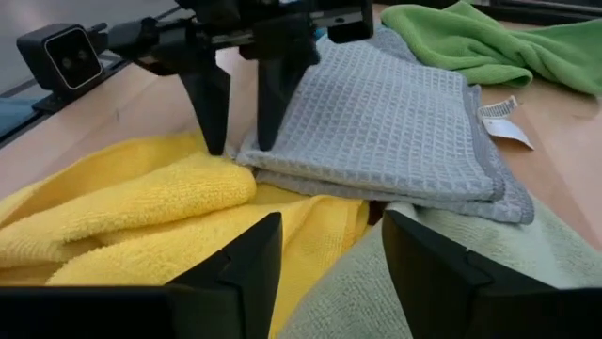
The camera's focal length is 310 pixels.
Would carrying the grey waffle-weave towel at <383, 139> to the waffle towel at <350, 307> move it farther from the camera or closer to the camera?
A) closer B) farther
Answer: A) closer
Does the grey waffle-weave towel at <383, 139> lie to the left of the gripper?
A) No B) Yes
Answer: A) No
Is the waffle towel at <350, 307> located up or down from the grey waffle-weave towel at <383, 139>, as seen in the picture?
A) up B) down
Answer: B) down
